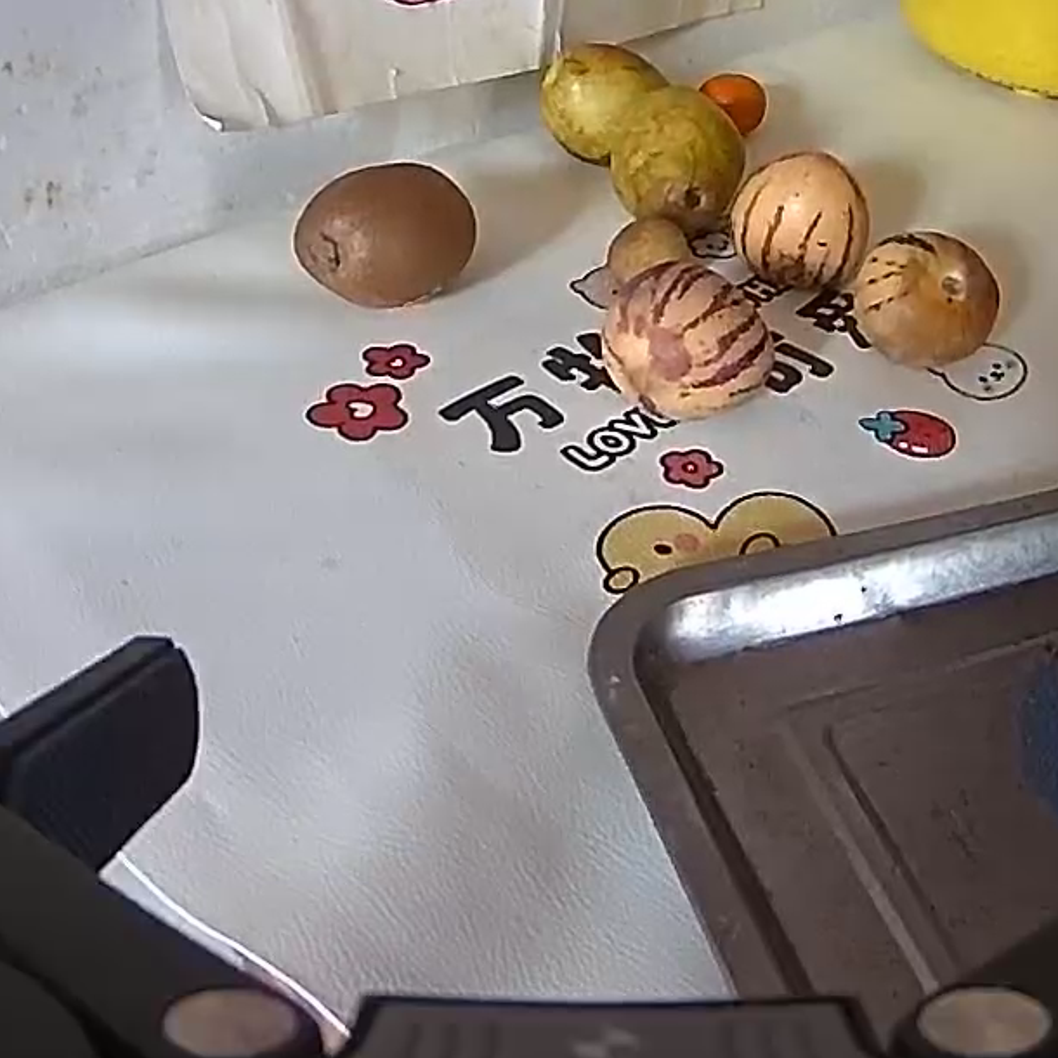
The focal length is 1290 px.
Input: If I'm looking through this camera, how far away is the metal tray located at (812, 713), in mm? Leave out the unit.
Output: 308
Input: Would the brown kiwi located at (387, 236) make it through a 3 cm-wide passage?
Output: no
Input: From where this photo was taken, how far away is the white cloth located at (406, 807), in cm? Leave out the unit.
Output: 27.4
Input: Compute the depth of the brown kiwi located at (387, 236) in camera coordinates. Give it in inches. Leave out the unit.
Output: 17.0
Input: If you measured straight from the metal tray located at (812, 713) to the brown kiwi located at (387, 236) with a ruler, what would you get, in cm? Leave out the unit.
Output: 21.8
